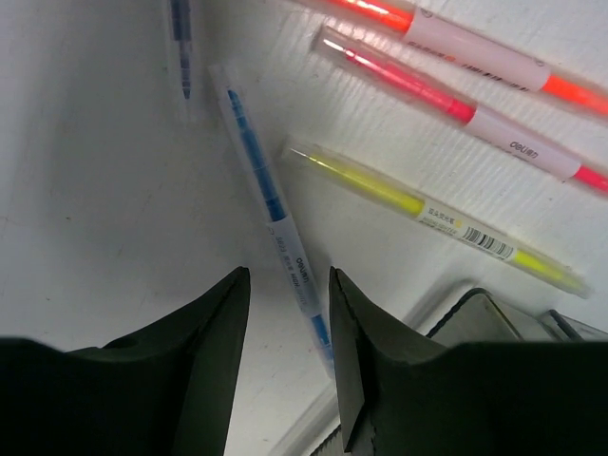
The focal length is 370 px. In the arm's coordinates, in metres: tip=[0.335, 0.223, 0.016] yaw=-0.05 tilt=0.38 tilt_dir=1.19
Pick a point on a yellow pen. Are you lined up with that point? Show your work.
Yellow pen: at (374, 185)
Where the gripper would land: (288, 274)
Gap right in the image ≈ 0.031 m
Gap up in the image ≈ 0.038 m
Image right, in the arm's axes = (cos(yaw), sin(yaw)) = (cos(-0.05), sin(-0.05)) = (0.999, -0.050)
Image up, in the arm's axes = (-sin(yaw), cos(yaw)) = (0.050, 0.999)
Move = gap right * image right + gap up * image up = 0.031 * (0.999, -0.050) + 0.038 * (0.050, 0.999) = (0.033, 0.036) m
Target = tip + move = (0.335, 0.223) + (0.033, 0.036) = (0.368, 0.259) m
Distance to move = sqrt(0.033^2 + 0.036^2) = 0.049 m
Lined up (within 0.02 m)? 0.049 >= 0.02, so no
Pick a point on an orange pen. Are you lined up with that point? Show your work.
Orange pen: at (408, 23)
Where the gripper would land: (288, 274)
Gap right in the image ≈ 0.036 m
Gap up in the image ≈ 0.089 m
Image right, in the arm's axes = (cos(yaw), sin(yaw)) = (cos(-0.05), sin(-0.05)) = (0.999, -0.050)
Image up, in the arm's axes = (-sin(yaw), cos(yaw)) = (0.050, 0.999)
Move = gap right * image right + gap up * image up = 0.036 * (0.999, -0.050) + 0.089 * (0.050, 0.999) = (0.040, 0.087) m
Target = tip + move = (0.335, 0.223) + (0.040, 0.087) = (0.375, 0.310) m
Distance to move = sqrt(0.040^2 + 0.087^2) = 0.096 m
Lined up (within 0.02 m)? 0.096 >= 0.02, so no
